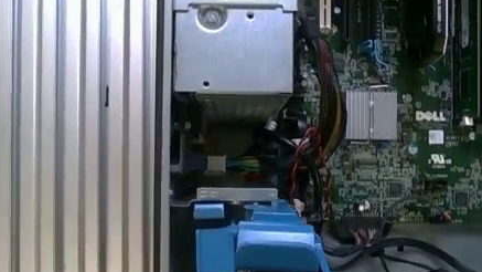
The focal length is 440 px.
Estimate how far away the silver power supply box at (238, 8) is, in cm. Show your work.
Physical size ≈ 6.5 cm
Edges: (173, 8), (296, 8)
Apparent size = 296 − 173 = 123 px
Depth = focal length × physical size ÷ apparent size = 440 × 6.5 ÷ 123 = 23.3 cm
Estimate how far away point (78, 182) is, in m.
0.398
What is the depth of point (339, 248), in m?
0.374
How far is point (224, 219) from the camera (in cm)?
24.1
